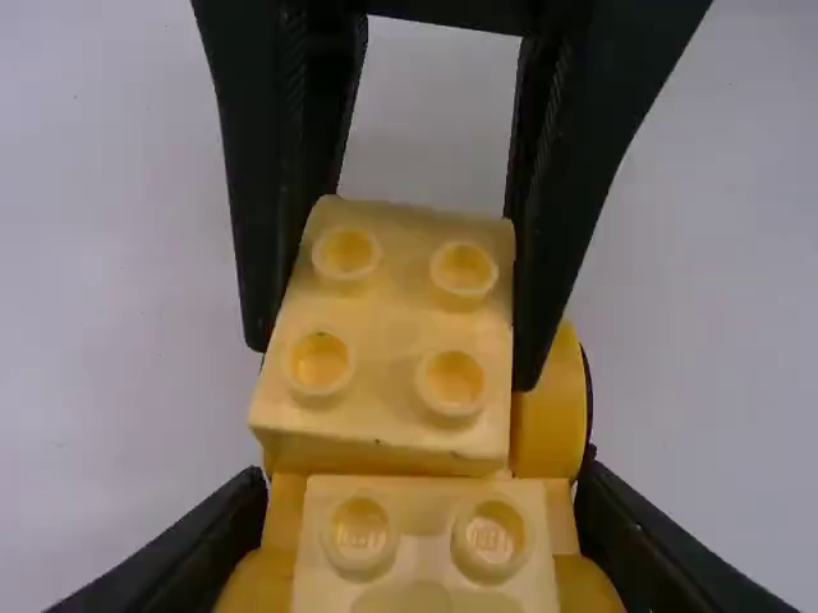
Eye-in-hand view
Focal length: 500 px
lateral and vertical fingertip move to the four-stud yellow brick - Left by 5 mm and up by 40 mm.
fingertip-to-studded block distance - 37 mm.
